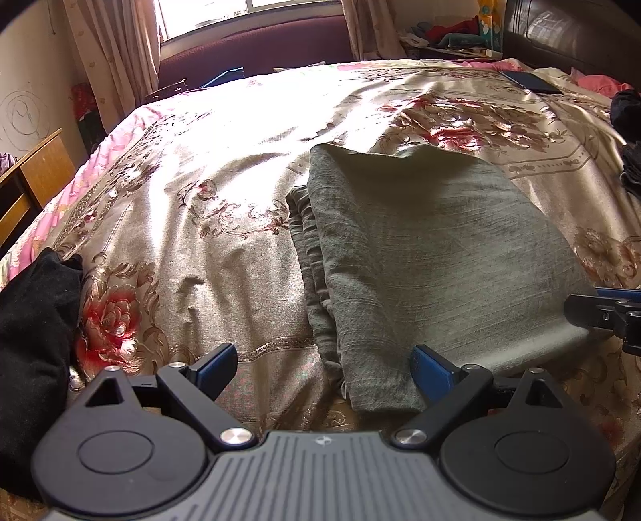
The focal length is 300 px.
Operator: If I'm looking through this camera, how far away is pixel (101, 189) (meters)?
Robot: 0.418
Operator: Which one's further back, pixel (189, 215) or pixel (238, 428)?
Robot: pixel (189, 215)
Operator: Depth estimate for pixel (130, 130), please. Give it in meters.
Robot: 0.763
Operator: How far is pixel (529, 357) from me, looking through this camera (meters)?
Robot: 0.136
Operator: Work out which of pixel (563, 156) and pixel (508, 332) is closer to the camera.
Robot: pixel (508, 332)
